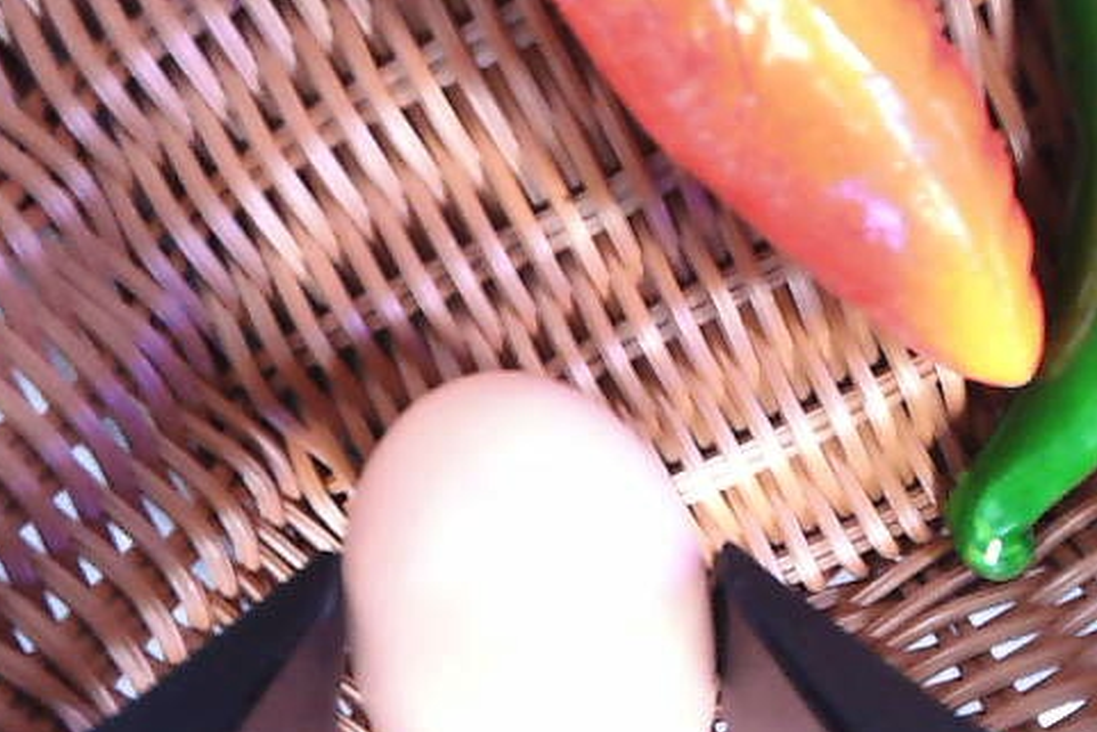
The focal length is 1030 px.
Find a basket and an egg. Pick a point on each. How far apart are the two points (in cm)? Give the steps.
Basket: at (199, 144), depth ≈ 13.5 cm
Egg: at (527, 575), depth ≈ 10.5 cm
Difference in the image plane ≈ 6.5 cm
Depth difference = 13.5 - 10.5 = 3.0 cm
Distance = √(difference in the image plane² + depth difference²) = √(6.5² + 3.0²) = 7.2 cm
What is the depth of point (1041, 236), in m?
0.139
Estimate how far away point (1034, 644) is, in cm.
14.7
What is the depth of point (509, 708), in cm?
10.3
